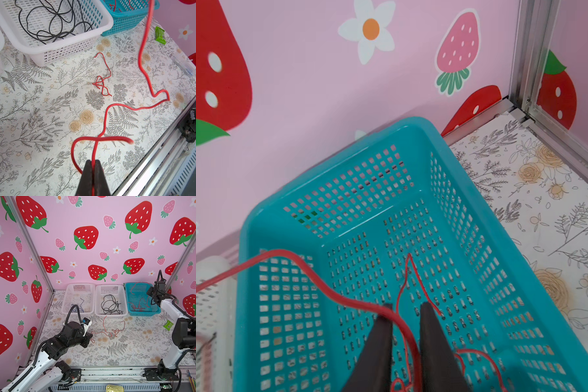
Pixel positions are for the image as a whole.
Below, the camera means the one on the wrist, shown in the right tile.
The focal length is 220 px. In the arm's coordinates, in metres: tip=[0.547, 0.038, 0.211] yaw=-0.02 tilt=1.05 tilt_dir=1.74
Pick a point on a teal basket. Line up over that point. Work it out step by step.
Teal basket: pixel (469, 210)
Spot straight below the gripper: (456, 330)
Gap right in the picture ~ 0.033 m
Gap up in the picture ~ 0.088 m
Picture right, in the arm's axes = (cos(yaw), sin(yaw)) = (cos(-0.02), sin(-0.02)) = (1.000, -0.020)
Picture up, in the arm's axes = (-sin(yaw), cos(yaw)) = (0.020, 1.000)
Move = gap right * picture right + gap up * picture up = 0.033 * (1.000, -0.020) + 0.088 * (0.020, 1.000) = (0.035, 0.087) m
Goal = tip + move = (0.547, 0.038) + (0.035, 0.087) = (0.582, 0.125) m
Length of the move = sqrt(0.035**2 + 0.087**2) = 0.094 m
Lined up before moving (within 0.02 m)? 0.094 >= 0.02, so no
